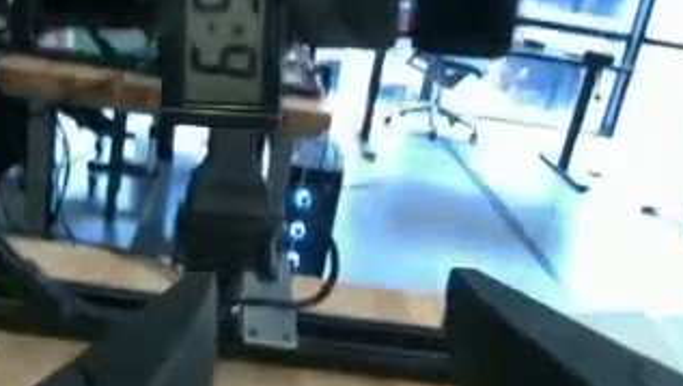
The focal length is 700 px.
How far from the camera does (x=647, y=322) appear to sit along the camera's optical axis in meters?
0.51

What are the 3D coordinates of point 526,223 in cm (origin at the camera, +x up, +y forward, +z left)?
(-14.5, 351.7, -88.9)

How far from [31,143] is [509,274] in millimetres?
1985

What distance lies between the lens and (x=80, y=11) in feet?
0.89

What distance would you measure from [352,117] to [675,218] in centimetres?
189.3

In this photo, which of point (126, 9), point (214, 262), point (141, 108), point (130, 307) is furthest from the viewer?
point (141, 108)

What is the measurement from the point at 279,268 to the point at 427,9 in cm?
49.7

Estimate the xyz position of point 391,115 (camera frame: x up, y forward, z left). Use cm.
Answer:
(50.1, 457.6, -30.4)

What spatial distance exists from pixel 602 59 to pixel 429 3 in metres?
4.46

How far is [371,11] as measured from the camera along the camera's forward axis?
244mm

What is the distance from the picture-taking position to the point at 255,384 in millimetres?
605

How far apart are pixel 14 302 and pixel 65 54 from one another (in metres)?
1.15

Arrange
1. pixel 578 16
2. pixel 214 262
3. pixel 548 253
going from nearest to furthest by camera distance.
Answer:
pixel 214 262 → pixel 548 253 → pixel 578 16

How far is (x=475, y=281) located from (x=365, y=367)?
1.867 feet

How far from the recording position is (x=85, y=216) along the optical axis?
2573 mm

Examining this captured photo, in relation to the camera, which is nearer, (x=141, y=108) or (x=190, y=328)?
(x=190, y=328)

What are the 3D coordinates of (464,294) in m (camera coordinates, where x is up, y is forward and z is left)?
(-0.014, 0.101, -0.017)

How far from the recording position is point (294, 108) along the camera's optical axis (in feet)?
5.09

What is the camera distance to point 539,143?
15.258 ft

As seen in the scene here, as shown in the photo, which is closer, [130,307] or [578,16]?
[130,307]

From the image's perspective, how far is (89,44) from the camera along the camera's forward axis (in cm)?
173.6

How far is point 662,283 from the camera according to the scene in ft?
10.25

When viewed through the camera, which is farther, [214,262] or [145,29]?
[214,262]
